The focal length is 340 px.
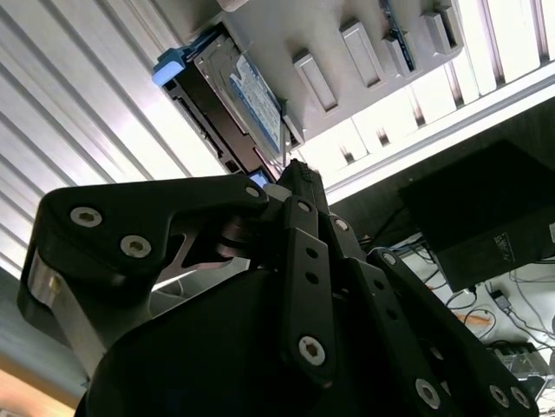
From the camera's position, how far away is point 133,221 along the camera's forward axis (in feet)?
0.262

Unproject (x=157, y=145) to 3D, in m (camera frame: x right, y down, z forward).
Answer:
(-0.125, -0.064, 0.358)

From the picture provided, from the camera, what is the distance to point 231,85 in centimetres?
20.3

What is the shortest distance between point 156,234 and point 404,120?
32.2cm

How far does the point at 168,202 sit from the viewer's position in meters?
0.091

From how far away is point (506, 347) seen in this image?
1716mm

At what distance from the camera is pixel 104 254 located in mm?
69

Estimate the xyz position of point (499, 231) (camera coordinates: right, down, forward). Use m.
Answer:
(0.663, 0.074, 1.009)

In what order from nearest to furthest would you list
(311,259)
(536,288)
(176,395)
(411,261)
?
(176,395)
(311,259)
(411,261)
(536,288)

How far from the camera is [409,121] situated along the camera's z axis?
13.61 inches

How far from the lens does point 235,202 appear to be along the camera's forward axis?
0.103 metres

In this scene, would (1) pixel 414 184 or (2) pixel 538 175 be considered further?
(1) pixel 414 184

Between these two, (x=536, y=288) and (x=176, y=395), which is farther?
(x=536, y=288)

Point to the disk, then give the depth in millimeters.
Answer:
(252,96), 239 millimeters

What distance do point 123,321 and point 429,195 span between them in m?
1.302

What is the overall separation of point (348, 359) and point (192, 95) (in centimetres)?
15.0

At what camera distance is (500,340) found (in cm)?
168.6

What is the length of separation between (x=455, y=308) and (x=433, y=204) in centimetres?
66.1
